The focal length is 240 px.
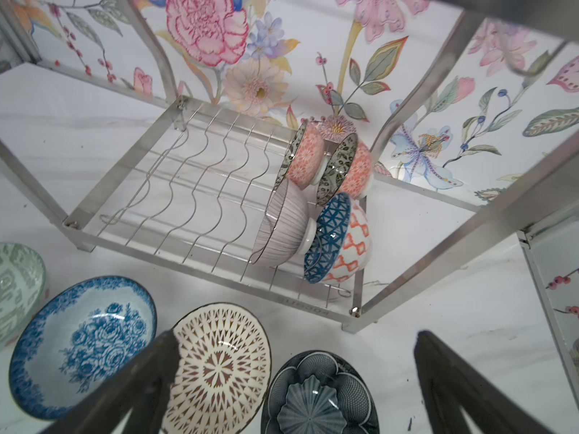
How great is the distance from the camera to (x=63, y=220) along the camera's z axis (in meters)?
0.291

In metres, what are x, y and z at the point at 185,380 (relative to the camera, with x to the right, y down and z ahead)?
(-0.110, 0.163, 0.269)

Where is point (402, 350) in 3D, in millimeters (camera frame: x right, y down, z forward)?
(156, 170, 337)

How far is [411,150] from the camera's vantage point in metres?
0.503

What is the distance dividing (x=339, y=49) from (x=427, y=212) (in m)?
0.332

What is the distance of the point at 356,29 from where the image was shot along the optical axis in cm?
37.5

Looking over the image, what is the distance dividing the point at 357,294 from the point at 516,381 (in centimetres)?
26.1

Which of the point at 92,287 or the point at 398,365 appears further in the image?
the point at 398,365

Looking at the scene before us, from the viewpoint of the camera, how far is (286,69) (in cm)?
45.0

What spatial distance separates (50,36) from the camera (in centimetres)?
52.5

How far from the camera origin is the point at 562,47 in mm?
320

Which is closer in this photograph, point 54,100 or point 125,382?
point 125,382

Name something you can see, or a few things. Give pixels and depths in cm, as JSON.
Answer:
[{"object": "dark grey bowl", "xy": [317, 398], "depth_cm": 28.0}]

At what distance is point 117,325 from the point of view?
0.296 m

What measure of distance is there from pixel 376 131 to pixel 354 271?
0.330 metres

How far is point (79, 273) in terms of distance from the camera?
0.329 m

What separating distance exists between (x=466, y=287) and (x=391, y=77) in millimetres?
361

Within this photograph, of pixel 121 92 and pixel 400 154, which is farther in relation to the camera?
pixel 121 92
